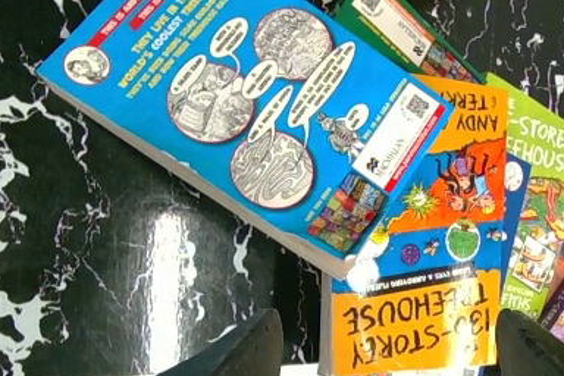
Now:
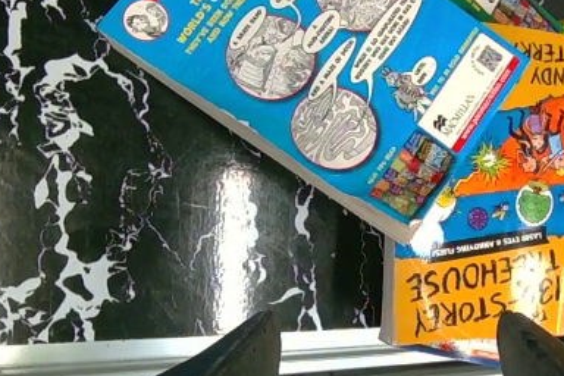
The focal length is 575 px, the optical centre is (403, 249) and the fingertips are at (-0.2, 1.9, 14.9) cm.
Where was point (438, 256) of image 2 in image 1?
[373, 290]
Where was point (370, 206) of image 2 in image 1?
[308, 242]
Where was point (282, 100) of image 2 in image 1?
[222, 143]
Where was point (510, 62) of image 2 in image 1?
[436, 109]
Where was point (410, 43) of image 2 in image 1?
[344, 91]
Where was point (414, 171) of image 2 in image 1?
[349, 209]
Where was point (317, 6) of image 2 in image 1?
[256, 56]
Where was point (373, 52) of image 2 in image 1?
[309, 99]
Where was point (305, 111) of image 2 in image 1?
[244, 153]
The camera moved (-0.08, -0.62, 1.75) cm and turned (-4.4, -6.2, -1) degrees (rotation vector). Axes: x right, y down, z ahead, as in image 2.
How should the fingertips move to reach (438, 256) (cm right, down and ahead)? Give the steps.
In image 1: (373, 290)
Lens distortion: small
Corrected for the turn = (373, 290) rotated by (4.4, 6.2, 1) degrees = (435, 246)
Parallax in y = 246 - 256 = -10 px
Pixels from centre = 246 - 249 = -3 px
Depth = (focal length * move down - pixels from centre * move ahead) / parallax = (575 * (-0.62) - (-3) * 1.75) / (-10) = (-356.5 - (-5.25)) / (-10) = -351.25 / (-10) = 35.1 cm
Right of the camera = (x - centre x) * depth / focal length = (438 - 403) * 35.1 / 575 = 2.1 cm
Down from the camera = (y - centre y) * depth / focal length = (256 - 249) * 35.1 / 575 = 0.4 cm
Offset = (right, down, depth) - fingertips = (2.1, 0.4, 35.1) - (-0.2, 1.9, 14.9) = (2.3, -1.5, 20.2) cm
Between the fingers? no
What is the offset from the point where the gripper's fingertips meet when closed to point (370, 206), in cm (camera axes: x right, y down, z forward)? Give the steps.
In image 1: (308, 242)
Lens distortion: small
Corrected for the turn = (308, 242) rotated by (4.4, 6.2, 1) degrees = (371, 197)
Parallax in y = 197 - 206 = -9 px, too small to triangulate
Depth ~ 29.6 cm
Right of the camera = (x - centre x) * depth / focal length = (370 - 403) * 29.6 / 575 = -1.7 cm
Down from the camera = (y - centre y) * depth / focal length = (206 - 249) * 29.6 / 575 = -2.2 cm
Offset = (right, down, depth) - fingertips = (-1.7, -2.2, 29.6) - (-0.2, 1.9, 14.9) = (-1.5, -4.1, 14.7) cm
Between the fingers? no
